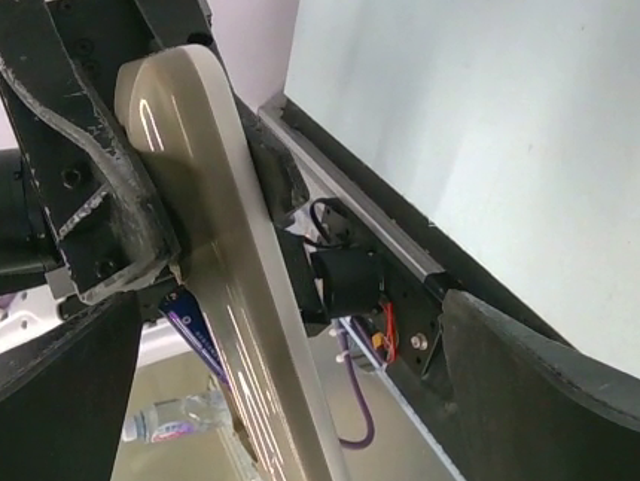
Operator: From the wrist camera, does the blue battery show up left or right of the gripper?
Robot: Left.
